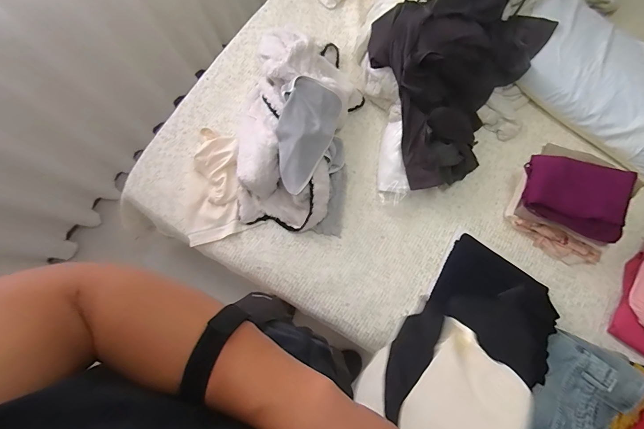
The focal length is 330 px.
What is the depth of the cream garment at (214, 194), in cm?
94.6
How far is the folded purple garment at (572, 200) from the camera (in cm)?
82.6
